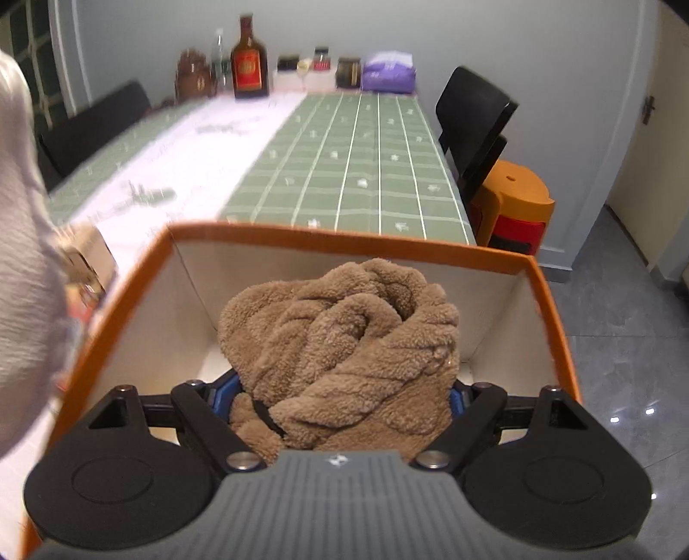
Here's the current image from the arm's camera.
Q1. The spot at (82,159): less than 100 cm from camera? True or false?
A1. True.

Q2. Tell me how much more distant the spot at (283,172) is than the spot at (89,347). Measure in cm. Leave out the unit.
A2. 32

Q3. How far is it from the spot at (390,444) over to the spot at (82,159) (cm)? Leave out the unit.
A3. 87

